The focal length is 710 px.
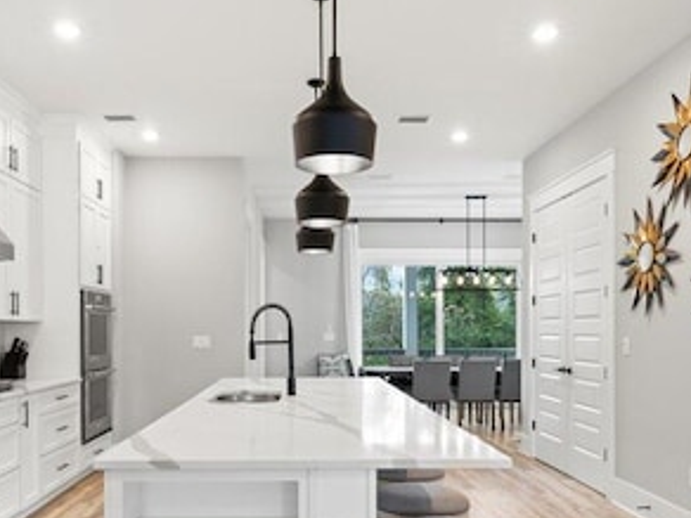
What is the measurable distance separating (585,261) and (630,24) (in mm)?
1915

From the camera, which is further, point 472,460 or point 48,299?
point 48,299

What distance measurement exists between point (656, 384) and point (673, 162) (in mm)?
1287

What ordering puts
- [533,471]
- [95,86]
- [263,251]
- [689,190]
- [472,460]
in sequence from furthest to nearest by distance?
[263,251], [533,471], [95,86], [689,190], [472,460]

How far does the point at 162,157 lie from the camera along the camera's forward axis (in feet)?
21.6

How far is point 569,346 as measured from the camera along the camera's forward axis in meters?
5.58

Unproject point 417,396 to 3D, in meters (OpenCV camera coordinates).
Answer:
(0.80, 1.57, 7.99)

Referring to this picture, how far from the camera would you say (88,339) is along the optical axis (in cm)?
528

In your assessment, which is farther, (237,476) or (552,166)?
(552,166)

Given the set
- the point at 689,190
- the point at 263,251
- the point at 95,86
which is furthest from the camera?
the point at 263,251

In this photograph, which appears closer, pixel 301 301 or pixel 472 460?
pixel 472 460

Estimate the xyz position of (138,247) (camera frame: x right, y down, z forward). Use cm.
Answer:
(-191, -9, 648)

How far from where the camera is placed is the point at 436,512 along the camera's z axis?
2501 mm

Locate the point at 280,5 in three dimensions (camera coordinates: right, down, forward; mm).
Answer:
(-331, -1239, 3622)

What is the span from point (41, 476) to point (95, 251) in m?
1.93

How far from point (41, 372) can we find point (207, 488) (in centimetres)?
353

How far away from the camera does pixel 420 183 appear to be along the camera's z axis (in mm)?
8288

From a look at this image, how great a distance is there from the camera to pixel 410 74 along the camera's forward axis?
4655 millimetres

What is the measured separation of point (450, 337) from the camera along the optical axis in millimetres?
10924

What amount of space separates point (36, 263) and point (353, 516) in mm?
3986

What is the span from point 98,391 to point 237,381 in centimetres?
190

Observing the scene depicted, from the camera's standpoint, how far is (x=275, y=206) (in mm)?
9749

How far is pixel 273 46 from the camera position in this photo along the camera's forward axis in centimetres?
413
